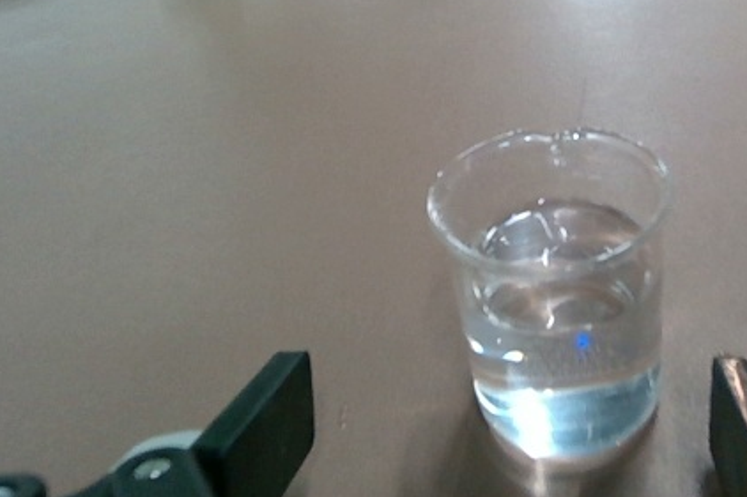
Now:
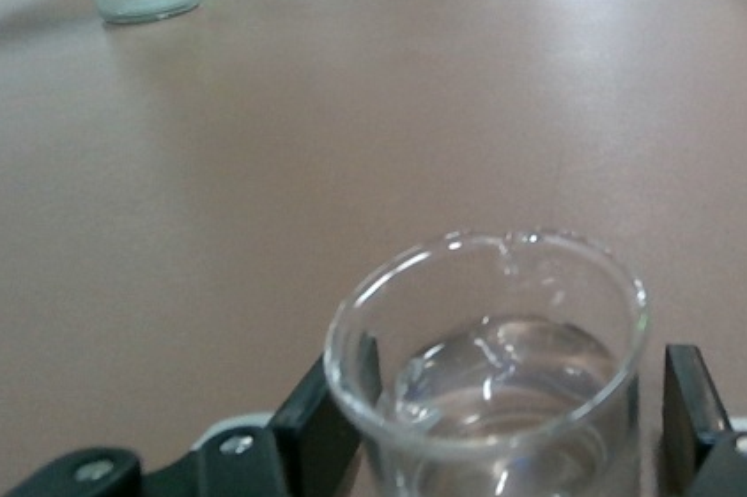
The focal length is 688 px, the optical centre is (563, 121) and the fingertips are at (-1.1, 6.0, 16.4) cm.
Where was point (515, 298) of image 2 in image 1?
[564, 184]
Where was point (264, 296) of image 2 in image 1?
[327, 210]
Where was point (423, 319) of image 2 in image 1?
[493, 200]
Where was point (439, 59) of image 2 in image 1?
out of view
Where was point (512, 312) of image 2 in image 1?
[562, 196]
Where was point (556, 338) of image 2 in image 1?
[598, 221]
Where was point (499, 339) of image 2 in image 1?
[554, 219]
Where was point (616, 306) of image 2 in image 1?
[646, 188]
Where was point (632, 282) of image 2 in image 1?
[658, 165]
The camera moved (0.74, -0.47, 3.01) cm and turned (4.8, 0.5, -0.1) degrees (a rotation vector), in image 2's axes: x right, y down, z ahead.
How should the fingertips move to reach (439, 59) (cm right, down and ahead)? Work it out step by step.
Match in image 1: out of view, so can't triangulate
Estimated depth ≈ 38.9 cm
Right of the camera = (x - centre x) × depth / focal length = (439 - 563) × 38.9 / 688 = -7.0 cm
Down from the camera = (y - centre y) × depth / focal length = (59 - 121) × 38.9 / 688 = -3.5 cm
From the fingertips = (right, down, depth) - fingertips = (-7.0, -3.5, 38.9) - (-1.1, 6.0, 16.4) = (-5.9, -9.5, 22.5) cm
Would closing now pinch that exact spot? no
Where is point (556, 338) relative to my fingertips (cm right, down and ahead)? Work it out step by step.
Match in image 1: (598, 221)
Lens distortion: small
With the camera's turn undone = (598, 221) rotated by (-4.8, -0.5, 0.1) degrees = (592, 281)
Shift in y = 281 - 338 = -57 px
Pixels from centre = 281 - 121 = 160 px
Depth = (focal length × move down - pixels from centre × move ahead) / shift = (688 × (-0.47) - 160 × 3.01) / (-57) = (-323.36 - 481.6) / (-57) = -804.96 / (-57) = 14.1 cm
Right of the camera = (x - centre x) × depth / focal length = (556 - 563) × 14.1 / 688 = -0.1 cm
Down from the camera = (y - centre y) × depth / focal length = (338 - 121) × 14.1 / 688 = 4.4 cm
From the fingertips = (right, down, depth) - fingertips = (-0.1, 4.4, 14.1) - (-1.1, 6.0, 16.4) = (1.0, -1.6, -2.3) cm
Would closing now pinch that exact spot? maybe
